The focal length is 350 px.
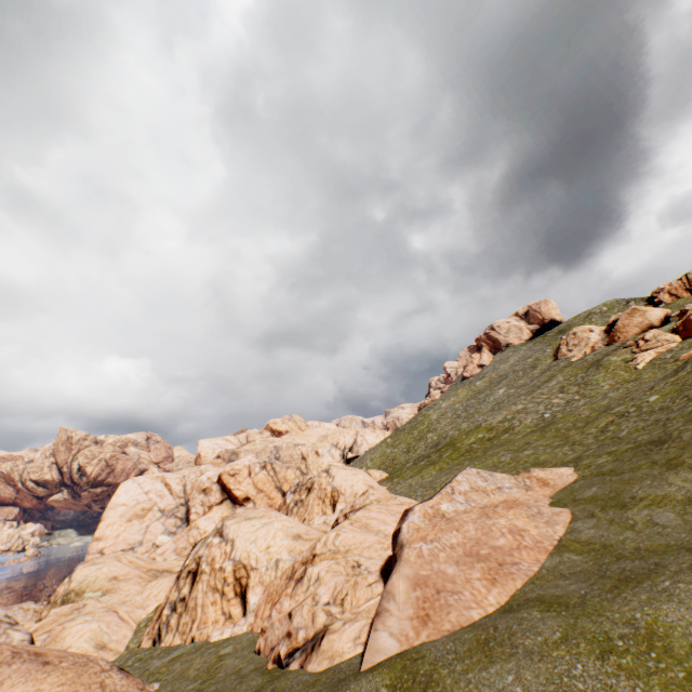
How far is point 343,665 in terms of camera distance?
336 inches

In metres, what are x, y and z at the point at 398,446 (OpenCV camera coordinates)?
(11.99, 22.87, 79.12)

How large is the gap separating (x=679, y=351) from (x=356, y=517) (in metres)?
47.4

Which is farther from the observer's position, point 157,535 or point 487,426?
point 157,535

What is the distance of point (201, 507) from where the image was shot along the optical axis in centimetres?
7231

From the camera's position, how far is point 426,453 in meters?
62.2

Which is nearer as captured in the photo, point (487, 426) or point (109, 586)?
point (109, 586)

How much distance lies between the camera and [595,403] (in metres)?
36.7

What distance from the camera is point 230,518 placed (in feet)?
83.4

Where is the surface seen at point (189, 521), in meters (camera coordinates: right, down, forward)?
(-34.01, 38.24, 75.31)

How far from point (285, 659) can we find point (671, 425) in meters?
20.6

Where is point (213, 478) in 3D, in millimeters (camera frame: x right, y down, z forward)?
(-29596, 29596, 77312)

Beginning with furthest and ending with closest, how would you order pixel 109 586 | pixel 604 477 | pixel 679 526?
pixel 109 586, pixel 604 477, pixel 679 526

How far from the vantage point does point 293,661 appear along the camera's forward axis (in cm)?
1054

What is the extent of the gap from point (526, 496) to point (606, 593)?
11633mm

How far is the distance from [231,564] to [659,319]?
7200 centimetres

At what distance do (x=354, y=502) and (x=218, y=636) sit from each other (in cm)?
1141

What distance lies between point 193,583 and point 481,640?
22582 millimetres

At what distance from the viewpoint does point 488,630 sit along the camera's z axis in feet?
20.9

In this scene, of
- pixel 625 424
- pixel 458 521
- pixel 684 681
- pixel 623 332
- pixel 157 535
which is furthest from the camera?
pixel 157 535

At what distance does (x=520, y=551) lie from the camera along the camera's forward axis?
35.0 feet

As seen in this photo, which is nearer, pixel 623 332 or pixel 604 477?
pixel 604 477

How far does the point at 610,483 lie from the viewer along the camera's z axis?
1398 cm
